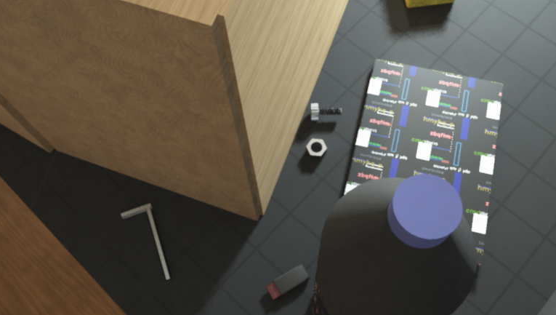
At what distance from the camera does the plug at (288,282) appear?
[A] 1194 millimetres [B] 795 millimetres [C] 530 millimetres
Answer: [C] 530 millimetres
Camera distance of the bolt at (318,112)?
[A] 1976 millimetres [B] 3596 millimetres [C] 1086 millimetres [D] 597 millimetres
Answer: [D] 597 millimetres
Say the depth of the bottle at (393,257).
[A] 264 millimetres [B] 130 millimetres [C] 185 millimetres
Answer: [A] 264 millimetres
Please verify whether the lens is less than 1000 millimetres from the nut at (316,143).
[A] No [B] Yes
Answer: [B] Yes
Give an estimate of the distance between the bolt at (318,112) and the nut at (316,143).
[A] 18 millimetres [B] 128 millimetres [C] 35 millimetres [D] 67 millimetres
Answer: [C] 35 millimetres
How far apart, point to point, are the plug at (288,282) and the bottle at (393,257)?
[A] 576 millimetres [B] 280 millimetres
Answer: [B] 280 millimetres
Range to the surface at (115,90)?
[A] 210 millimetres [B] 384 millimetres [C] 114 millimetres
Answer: [B] 384 millimetres
